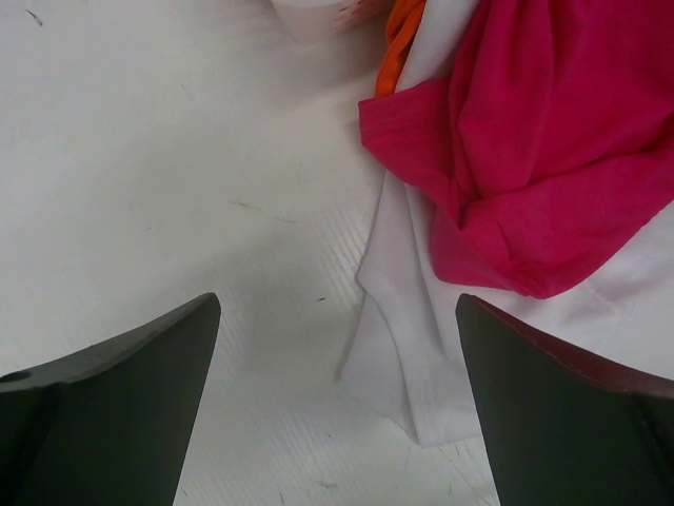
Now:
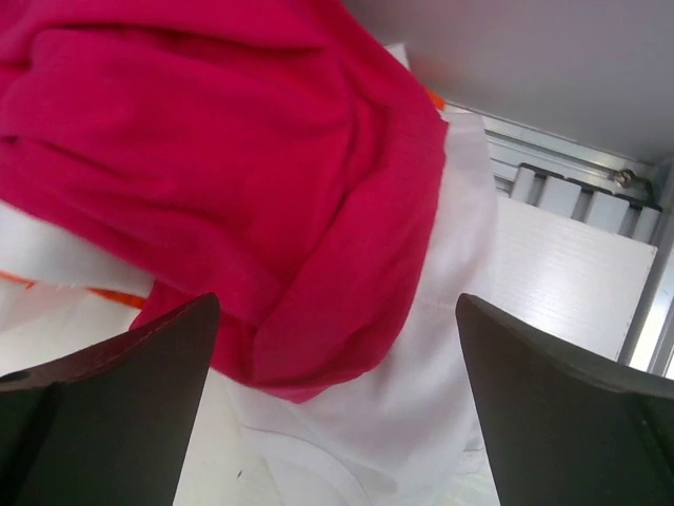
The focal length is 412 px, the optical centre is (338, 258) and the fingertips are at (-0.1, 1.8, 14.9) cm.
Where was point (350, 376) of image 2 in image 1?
[520, 291]
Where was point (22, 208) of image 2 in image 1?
out of view
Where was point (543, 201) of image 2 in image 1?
out of view
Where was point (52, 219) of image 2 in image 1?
out of view
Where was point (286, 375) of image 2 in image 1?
[483, 250]
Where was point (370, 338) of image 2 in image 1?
[547, 277]
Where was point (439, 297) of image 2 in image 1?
[598, 289]
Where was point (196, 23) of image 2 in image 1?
out of view
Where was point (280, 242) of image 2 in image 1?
[551, 146]
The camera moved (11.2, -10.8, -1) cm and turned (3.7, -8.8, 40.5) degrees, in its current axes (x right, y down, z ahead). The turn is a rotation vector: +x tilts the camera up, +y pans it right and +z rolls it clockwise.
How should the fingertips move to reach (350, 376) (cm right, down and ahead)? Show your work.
Match in image 1: (520, 291)
Lens distortion: small
With the camera's turn undone = (520, 291) rotated by (-3.7, 8.8, -40.5) degrees = (581, 160)
Disparity in x = 581 - 350 = 231 px
Pixels from centre = 581 - 338 = 243 px
Depth = (focal length * move right - pixels from centre * move ahead) / disparity = (412 * 11.2 - 243 * (-1)) / 231 = (4614.4 - (-243)) / 231 = 4857.4 / 231 = 21.0 cm
Right of the camera = (x - centre x) * depth / focal length = (350 - 338) * 21.0 / 412 = 0.6 cm
Down from the camera = (y - centre y) * depth / focal length = (376 - 258) * 21.0 / 412 = 6.0 cm
Offset = (right, down, depth) - fingertips = (0.6, 6.0, 21.0) - (-0.1, 1.8, 14.9) = (0.7, 4.2, 6.1) cm
Would the fingertips close on that exact spot? no
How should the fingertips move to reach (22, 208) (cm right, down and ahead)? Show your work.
Match in image 1: out of view, so can't triangulate
Estimated depth ≈ 15.9 cm
Right of the camera = (x - centre x) * depth / focal length = (22 - 338) * 15.9 / 412 = -12.2 cm
Down from the camera = (y - centre y) * depth / focal length = (208 - 258) * 15.9 / 412 = -1.9 cm
Offset = (right, down, depth) - fingertips = (-12.2, -1.9, 15.9) - (-0.1, 1.8, 14.9) = (-12.1, -3.7, 1.0) cm
Would the fingertips close on that exact spot? no
